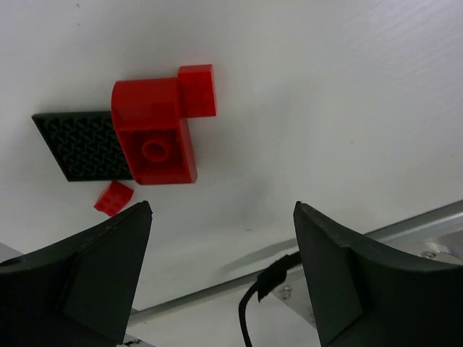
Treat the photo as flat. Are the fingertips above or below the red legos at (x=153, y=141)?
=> Below
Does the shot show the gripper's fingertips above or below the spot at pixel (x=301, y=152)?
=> Below
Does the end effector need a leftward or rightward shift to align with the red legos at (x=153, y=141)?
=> Left
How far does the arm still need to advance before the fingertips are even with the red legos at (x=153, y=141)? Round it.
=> 0.02 m
